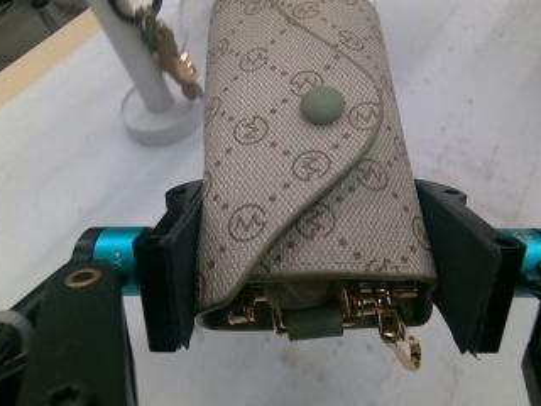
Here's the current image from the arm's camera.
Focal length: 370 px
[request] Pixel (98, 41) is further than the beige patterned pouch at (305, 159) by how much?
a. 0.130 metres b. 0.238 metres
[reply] b
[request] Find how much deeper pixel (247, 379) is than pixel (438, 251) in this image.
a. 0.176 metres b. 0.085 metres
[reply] b
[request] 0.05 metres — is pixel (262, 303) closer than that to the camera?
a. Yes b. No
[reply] b
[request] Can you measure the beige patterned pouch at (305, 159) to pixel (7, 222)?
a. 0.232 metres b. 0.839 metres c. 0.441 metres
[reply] a
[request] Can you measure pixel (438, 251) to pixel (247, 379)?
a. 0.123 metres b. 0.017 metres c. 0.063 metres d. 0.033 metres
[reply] a
